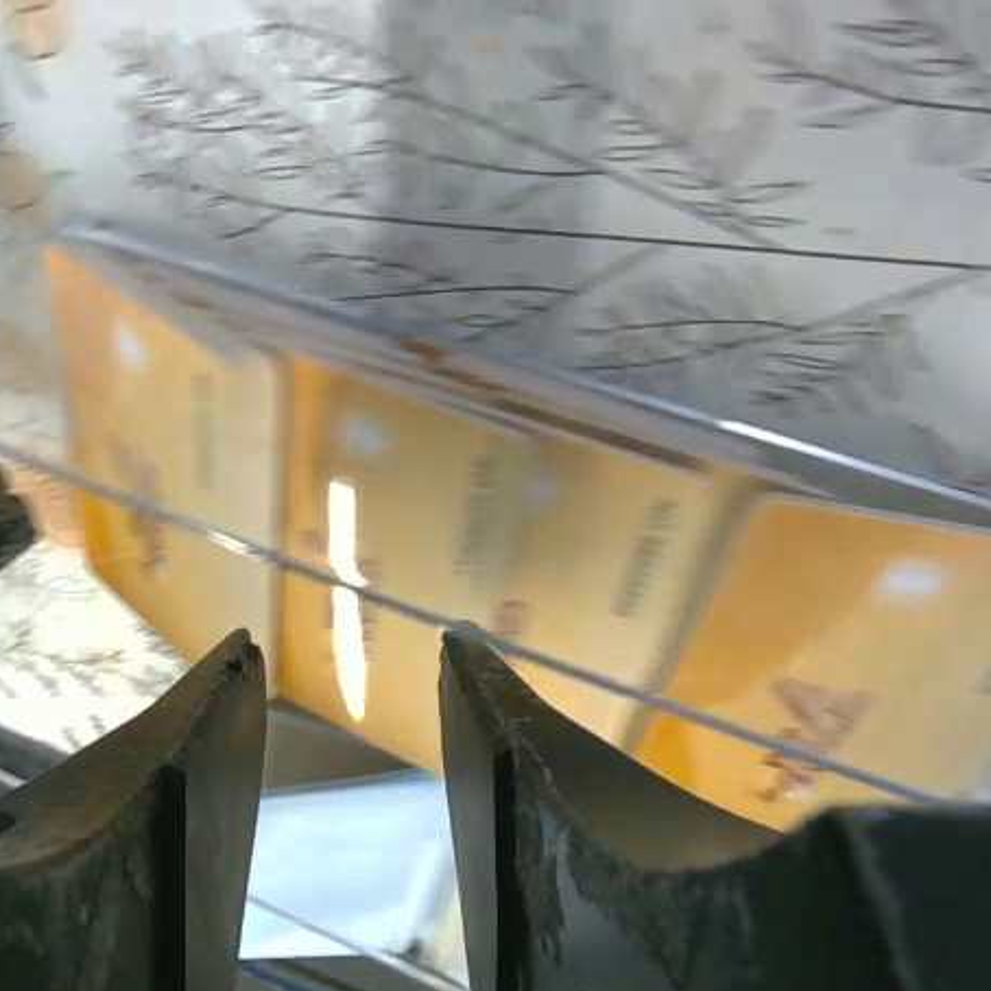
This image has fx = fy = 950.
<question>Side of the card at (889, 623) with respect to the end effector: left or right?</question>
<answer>right</answer>
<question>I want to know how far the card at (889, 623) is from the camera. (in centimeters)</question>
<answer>14.5</answer>
